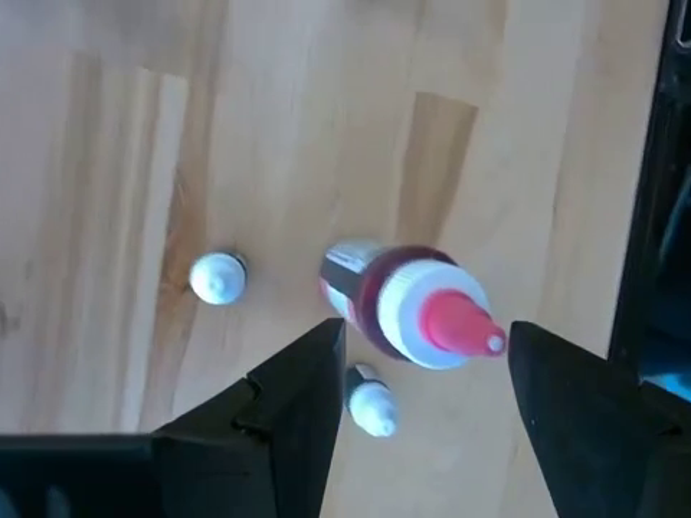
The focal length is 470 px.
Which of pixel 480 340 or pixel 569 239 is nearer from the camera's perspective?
pixel 480 340

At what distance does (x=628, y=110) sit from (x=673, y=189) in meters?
0.05

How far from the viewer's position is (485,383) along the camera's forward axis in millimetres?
223

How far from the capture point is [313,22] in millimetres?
196

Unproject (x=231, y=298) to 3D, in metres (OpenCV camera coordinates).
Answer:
(-0.039, 0.014, 0.166)

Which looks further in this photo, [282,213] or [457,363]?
[282,213]

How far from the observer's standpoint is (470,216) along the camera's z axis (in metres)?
0.22

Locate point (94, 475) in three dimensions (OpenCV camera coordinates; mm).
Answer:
(-19, 16, 37)

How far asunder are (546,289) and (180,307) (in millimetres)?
170

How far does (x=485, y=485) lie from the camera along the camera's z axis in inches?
8.90

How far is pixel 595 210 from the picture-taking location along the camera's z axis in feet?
0.75

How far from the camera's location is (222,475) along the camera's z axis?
4.5cm

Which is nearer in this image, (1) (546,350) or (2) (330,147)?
(1) (546,350)

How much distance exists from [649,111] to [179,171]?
236 millimetres

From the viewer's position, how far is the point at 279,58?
7.66 inches

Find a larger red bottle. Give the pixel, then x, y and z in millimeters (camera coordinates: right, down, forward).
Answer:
(412, 308), at (16, 12, 111)

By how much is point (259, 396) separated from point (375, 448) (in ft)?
0.53

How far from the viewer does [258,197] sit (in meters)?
0.20
